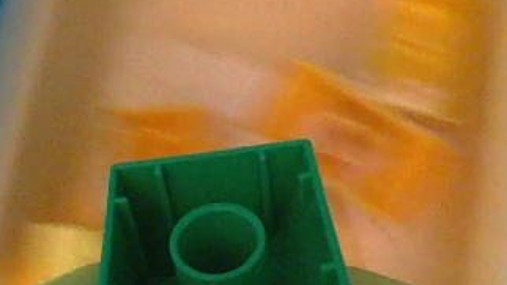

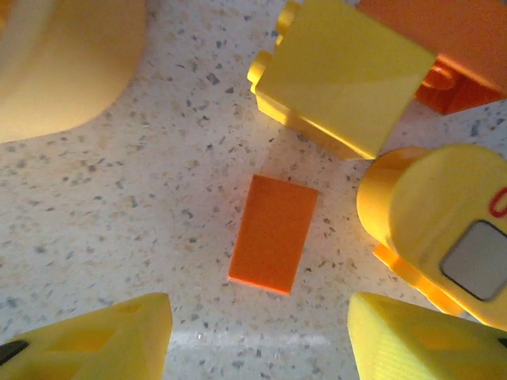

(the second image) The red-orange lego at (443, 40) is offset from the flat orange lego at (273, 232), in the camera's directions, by 4.4 centimetres right, 5.1 centimetres up and 0.7 centimetres back.
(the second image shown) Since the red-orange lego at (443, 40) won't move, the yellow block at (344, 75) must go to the right in the image to meet it.
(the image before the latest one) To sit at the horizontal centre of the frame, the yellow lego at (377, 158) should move left.
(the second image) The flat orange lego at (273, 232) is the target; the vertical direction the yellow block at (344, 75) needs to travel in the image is down.
